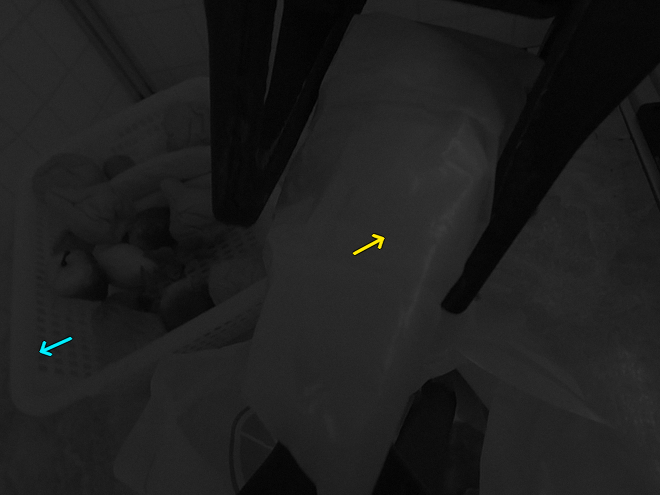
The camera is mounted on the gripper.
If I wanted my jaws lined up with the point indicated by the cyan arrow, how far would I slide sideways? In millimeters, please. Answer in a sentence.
The arm's lateral step to align the jaws with the point indicated by the cyan arrow is 254 mm to the left.
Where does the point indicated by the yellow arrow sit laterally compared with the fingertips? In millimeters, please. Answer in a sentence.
To be in line with the point indicated by the yellow arrow, the fingertips should slide 7 mm to the right.
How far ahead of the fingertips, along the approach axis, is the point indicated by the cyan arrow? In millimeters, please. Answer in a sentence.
Along the tool axis, the point indicated by the cyan arrow sits beyond the tool tip by 199 mm.
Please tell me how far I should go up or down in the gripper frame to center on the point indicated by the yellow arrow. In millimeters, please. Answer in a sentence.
The gripper's vertical error to the point indicated by the yellow arrow, expressed in its own frame, is 44 mm up.
